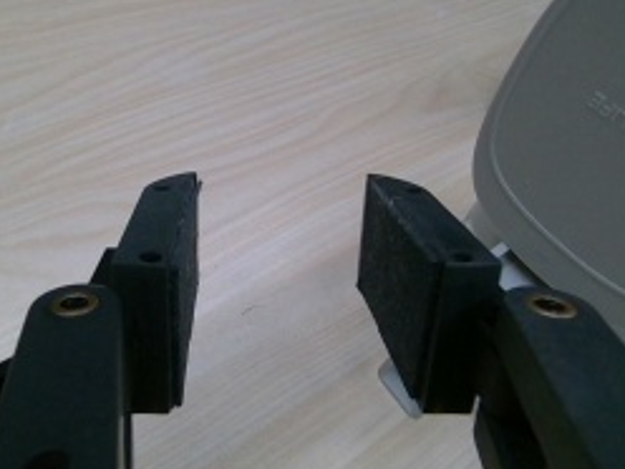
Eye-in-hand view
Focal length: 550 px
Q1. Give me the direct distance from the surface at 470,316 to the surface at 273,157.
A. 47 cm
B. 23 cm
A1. B

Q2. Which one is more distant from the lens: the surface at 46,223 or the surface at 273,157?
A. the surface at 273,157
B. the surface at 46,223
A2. A

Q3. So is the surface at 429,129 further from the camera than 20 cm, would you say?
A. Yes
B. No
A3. A

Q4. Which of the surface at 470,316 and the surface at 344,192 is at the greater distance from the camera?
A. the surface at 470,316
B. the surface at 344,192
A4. B

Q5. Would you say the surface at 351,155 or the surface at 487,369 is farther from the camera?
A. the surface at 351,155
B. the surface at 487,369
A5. A

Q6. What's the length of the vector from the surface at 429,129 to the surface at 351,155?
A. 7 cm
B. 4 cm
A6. A

